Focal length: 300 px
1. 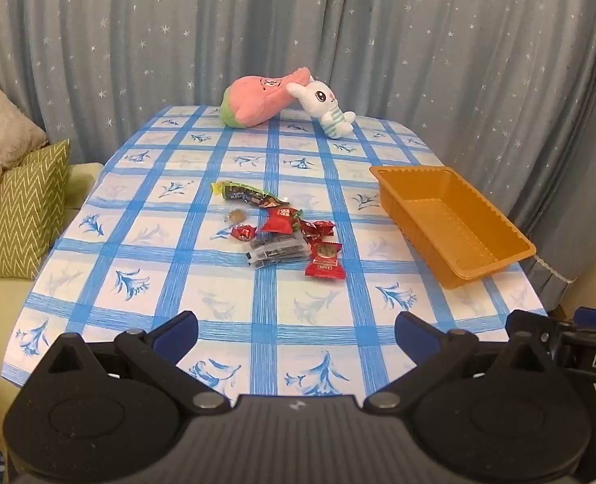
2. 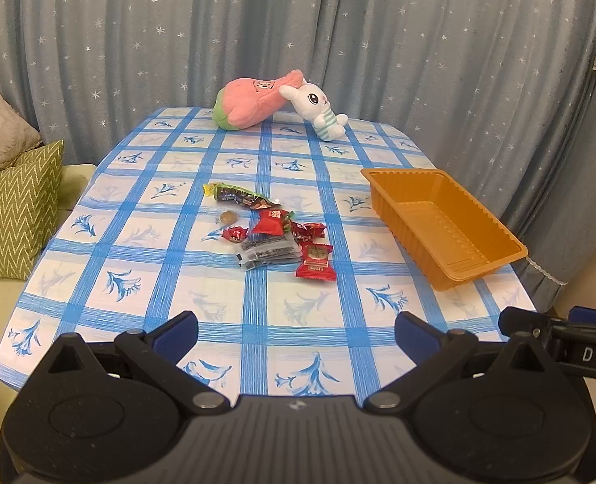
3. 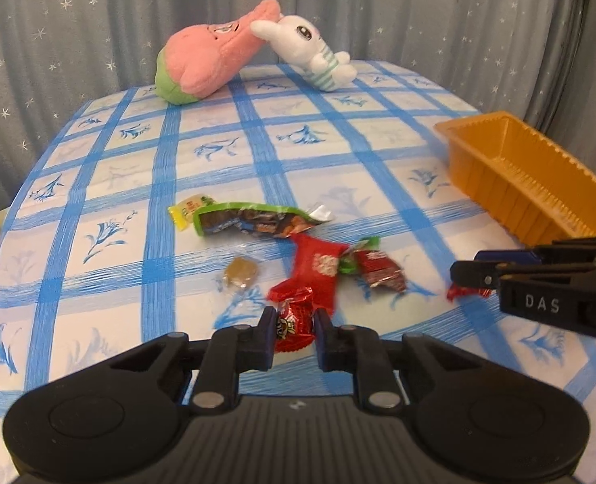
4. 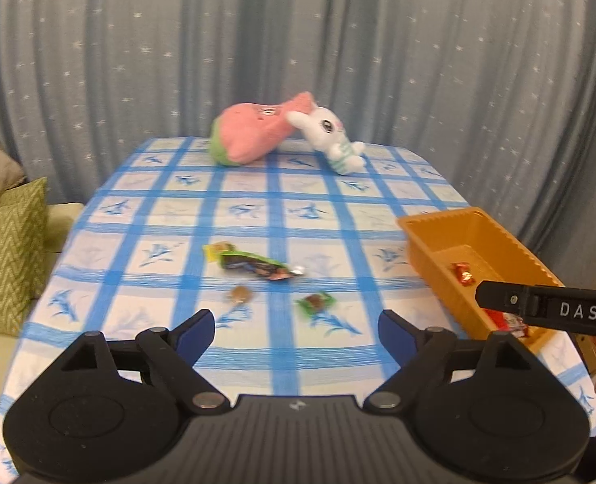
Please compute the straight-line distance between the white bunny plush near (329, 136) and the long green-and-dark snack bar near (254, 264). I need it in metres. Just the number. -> 0.340
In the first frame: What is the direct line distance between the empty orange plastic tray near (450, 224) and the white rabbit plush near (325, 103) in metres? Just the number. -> 0.402
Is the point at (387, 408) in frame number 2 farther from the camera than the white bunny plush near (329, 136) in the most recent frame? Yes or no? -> No.
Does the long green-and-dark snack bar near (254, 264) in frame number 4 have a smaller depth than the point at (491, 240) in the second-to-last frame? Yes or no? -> No.
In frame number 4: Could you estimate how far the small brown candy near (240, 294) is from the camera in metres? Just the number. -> 0.361
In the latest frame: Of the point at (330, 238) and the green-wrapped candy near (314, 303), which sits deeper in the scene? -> point at (330, 238)
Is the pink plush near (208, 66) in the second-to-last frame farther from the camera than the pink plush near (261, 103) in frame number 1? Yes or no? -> No.
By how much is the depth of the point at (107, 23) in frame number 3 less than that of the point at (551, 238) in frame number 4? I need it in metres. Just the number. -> 0.645
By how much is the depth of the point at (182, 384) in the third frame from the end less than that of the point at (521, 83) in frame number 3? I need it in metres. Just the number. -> 0.744
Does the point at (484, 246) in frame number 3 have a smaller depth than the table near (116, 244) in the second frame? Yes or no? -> Yes.
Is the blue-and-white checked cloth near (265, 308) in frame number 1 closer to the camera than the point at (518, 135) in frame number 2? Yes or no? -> Yes.
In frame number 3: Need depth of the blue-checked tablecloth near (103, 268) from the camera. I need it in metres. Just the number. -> 0.226
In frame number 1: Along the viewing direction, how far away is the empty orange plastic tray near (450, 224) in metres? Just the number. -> 0.531
